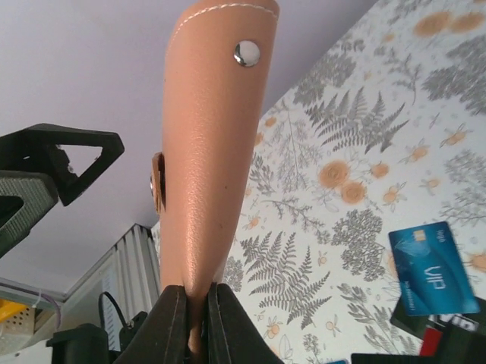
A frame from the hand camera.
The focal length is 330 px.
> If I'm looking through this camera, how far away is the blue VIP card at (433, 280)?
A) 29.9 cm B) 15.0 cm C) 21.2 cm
A) 29.9 cm
